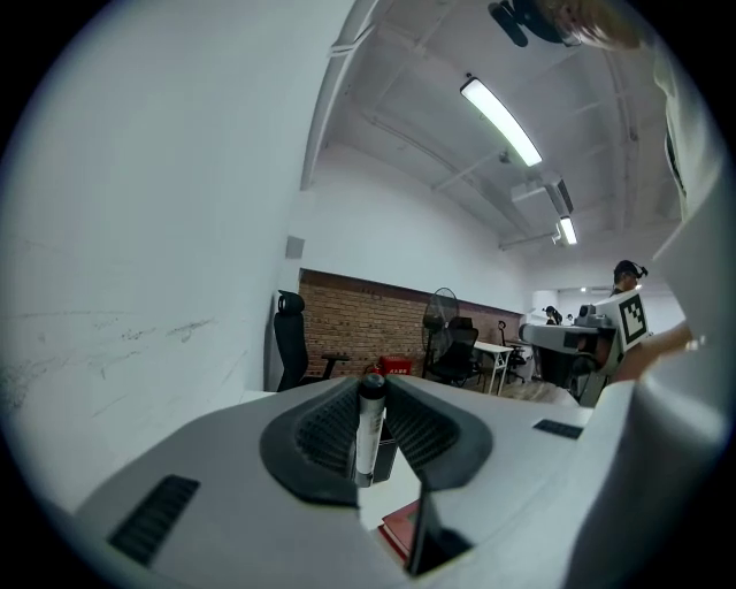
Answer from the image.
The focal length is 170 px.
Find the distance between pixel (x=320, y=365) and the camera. about 1.75 meters
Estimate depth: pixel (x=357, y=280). about 1.95 meters
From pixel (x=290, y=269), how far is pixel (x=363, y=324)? about 1.00 meters
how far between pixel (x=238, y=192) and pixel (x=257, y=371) about 0.79 meters
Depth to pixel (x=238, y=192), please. about 0.26 meters
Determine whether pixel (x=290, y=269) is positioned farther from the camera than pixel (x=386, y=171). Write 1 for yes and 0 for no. 0
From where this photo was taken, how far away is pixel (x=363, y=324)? about 1.97 meters
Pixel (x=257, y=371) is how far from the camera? about 0.72 meters
